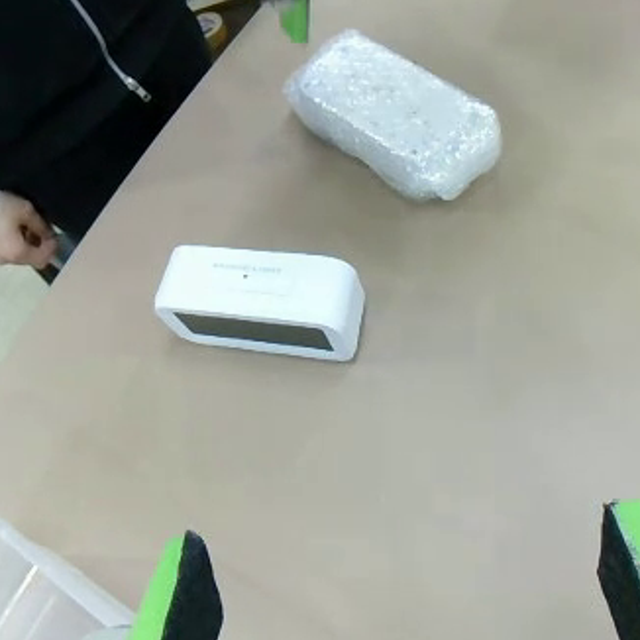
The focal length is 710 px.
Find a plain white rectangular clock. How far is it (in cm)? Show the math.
Pixel: (258, 301)
Endpoints: (159, 287), (361, 312)
Size in pixels = √((361 - 159)² + (312 - 287)²) = 204 px
Physical size ≈ 13.8 cm
Depth = focal length × physical size / size in pixels = 710 × 13.8 / 204 = 48.0 cm
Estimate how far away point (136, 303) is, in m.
0.547
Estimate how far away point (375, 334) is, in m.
0.505
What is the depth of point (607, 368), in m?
0.469
